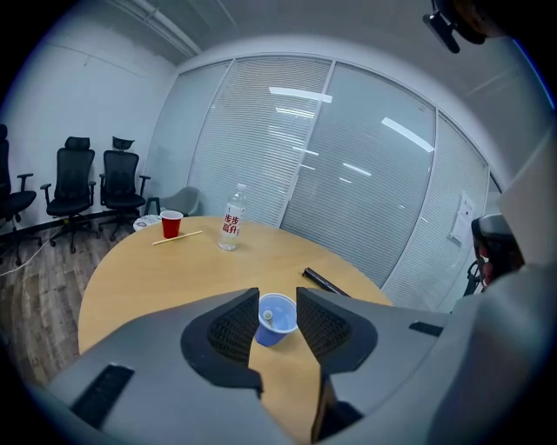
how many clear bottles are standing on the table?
there is one clear bottle on the table.
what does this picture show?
it shows a gripper's view of a blue cup on a wooden table in an office-like room.
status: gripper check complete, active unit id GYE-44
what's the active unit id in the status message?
the active unit id is GYE-44.
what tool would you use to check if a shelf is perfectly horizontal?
a spirit level
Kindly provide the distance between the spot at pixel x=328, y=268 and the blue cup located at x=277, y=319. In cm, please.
The distance is about 42.9 cm.
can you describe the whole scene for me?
a gripper is positioned over a round wooden table with a blue cup between its fingers. a red cup, a thin stick, a clear bottle and a dark, slim object are also on the table. behind it are glass panels with blinds, and black office chairs stand along the wall to the left.
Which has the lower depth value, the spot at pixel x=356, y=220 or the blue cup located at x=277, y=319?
Looks like the blue cup located at x=277, y=319.
